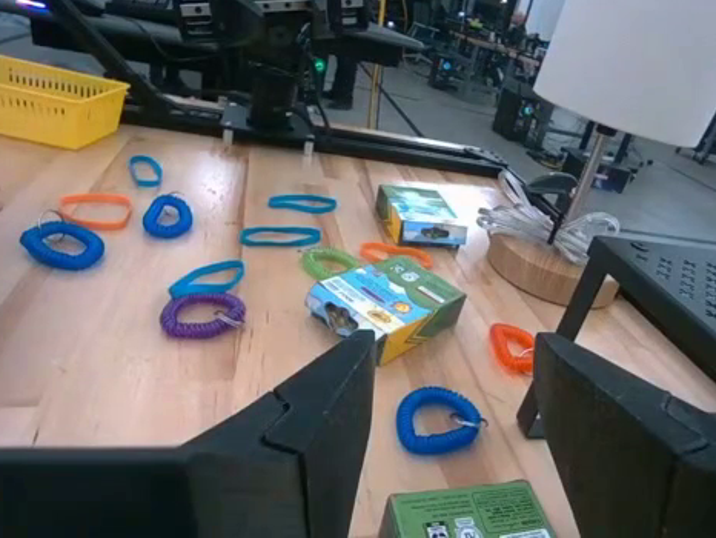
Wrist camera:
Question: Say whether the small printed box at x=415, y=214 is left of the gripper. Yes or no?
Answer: Yes

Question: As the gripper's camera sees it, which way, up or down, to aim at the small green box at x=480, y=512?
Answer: Direction: down.

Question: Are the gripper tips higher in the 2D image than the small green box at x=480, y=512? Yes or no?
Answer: Yes.

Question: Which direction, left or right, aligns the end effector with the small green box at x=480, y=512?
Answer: Right.

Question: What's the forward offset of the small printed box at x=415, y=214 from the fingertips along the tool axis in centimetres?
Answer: Roughly 41.2 centimetres.

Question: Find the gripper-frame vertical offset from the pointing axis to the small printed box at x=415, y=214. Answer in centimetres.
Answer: The gripper should go 8.0 centimetres down.

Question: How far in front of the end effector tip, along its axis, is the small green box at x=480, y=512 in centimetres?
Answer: Approx. 7.3 centimetres.

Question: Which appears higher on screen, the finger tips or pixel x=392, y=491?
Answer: In the camera image, the finger tips appear higher than pixel x=392, y=491.

